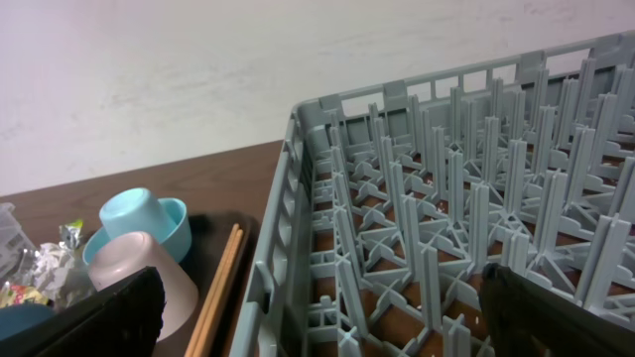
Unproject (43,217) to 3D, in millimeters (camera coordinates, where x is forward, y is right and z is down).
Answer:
(586, -499, 75)

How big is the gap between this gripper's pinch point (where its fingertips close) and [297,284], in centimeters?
17.3

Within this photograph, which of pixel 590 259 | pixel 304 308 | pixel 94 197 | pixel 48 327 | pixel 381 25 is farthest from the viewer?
pixel 94 197

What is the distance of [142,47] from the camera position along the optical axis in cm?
55.1

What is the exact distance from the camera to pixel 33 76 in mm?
587

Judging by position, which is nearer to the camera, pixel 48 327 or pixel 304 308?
pixel 48 327

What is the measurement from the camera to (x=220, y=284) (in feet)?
1.060

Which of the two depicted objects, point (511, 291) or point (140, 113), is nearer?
point (511, 291)

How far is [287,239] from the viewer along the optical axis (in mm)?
266

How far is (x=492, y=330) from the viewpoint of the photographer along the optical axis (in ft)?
0.284

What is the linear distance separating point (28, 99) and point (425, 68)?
738 millimetres

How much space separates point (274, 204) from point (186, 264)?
7.34 inches

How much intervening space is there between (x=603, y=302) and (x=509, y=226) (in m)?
0.093

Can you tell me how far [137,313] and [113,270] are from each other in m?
0.216

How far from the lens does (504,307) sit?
8.1 cm

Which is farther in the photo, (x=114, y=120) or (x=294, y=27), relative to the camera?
(x=114, y=120)

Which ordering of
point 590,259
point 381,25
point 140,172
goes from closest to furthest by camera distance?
point 590,259, point 381,25, point 140,172

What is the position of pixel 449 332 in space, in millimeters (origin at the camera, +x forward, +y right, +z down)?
(212, 90, 103)

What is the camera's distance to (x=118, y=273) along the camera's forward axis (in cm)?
26.0

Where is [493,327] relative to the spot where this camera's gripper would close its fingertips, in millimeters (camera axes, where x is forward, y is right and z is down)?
(-8, 49, 6)

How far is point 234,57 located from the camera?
21.68 inches

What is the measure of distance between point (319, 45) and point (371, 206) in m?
0.300

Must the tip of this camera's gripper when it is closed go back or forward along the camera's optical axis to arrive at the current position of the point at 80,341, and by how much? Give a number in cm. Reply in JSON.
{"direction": "back", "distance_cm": 2.8}

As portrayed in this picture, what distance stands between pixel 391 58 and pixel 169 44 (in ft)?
1.239

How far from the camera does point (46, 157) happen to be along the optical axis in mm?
670

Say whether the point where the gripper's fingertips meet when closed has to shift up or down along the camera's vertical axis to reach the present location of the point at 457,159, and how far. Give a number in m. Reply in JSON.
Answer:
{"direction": "up", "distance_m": 0.052}

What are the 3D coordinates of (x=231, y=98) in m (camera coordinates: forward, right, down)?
(0.587, -0.151, -0.143)
